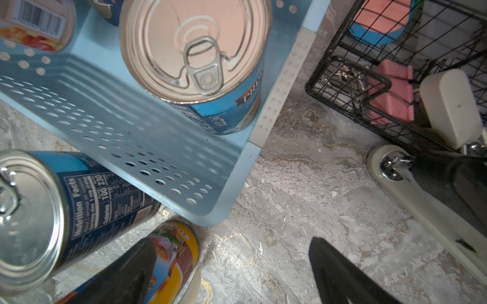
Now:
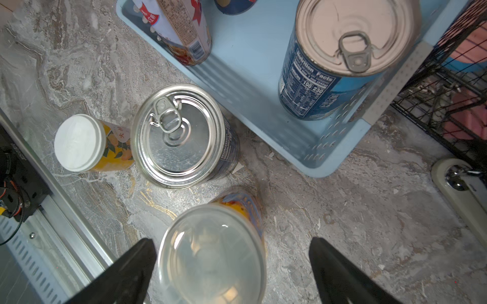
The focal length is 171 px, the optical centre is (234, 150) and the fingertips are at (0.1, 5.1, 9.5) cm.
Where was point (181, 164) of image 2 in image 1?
[27, 256]
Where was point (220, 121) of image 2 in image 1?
[58, 192]
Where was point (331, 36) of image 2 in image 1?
[174, 49]
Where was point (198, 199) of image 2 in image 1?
[127, 249]
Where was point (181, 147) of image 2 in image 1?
[23, 232]
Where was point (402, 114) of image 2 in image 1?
[327, 105]
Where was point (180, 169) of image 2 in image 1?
[27, 263]
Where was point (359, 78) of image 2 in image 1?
[215, 100]
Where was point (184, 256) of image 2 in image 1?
out of view
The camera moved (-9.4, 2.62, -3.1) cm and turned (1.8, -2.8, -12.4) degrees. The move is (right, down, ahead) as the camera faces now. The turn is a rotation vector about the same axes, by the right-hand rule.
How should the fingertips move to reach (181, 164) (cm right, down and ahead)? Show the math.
In image 1: (27, 256)
Lens distortion: small
Corrected for the turn = (27, 256) rotated by (-1.8, 2.8, 12.4) degrees = (26, 213)
Disparity in x = 26 − 181 = -155 px
Pixels from centre = 26 − 234 = -208 px
Depth = (focal length × move right − pixels from centre × move ahead) / disparity = (171 × (-9.4) − (-208) × (-3.1)) / (-155) = (-1607.4 − 644.8) / (-155) = -2252.2 / (-155) = 14.5 cm
Right of the camera = (x − centre x) × depth / focal length = (181 − 234) × 14.5 / 171 = -4.5 cm
Down from the camera = (y − centre y) × depth / focal length = (164 − 150) × 14.5 / 171 = 1.2 cm
From the fingertips = (right, down, depth) − fingertips = (-4.5, 1.2, 14.5) − (0.1, 5.1, 9.5) = (-4.6, -3.9, 5.0) cm
Would closing now pinch that exact spot? no
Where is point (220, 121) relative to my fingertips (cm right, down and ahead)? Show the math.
In image 1: (58, 192)
Lens distortion: small
Corrected for the turn = (58, 192) rotated by (-1.8, 2.8, 12.4) degrees = (68, 159)
Disparity in x = 68 − 220 = -152 px
Pixels from centre = 68 − 234 = -166 px
Depth = (focal length × move right − pixels from centre × move ahead) / disparity = (171 × (-9.4) − (-166) × (-3.1)) / (-152) = (-1607.4 − 514.6) / (-152) = -2122 / (-152) = 14.0 cm
Right of the camera ≈ -1.2 cm
Down from the camera ≈ -2.2 cm
From the fingertips = (right, down, depth) − fingertips = (-1.2, -2.2, 14.0) − (0.1, 5.1, 9.5) = (-1.3, -7.3, 4.5) cm
Would closing now pinch that exact spot? no
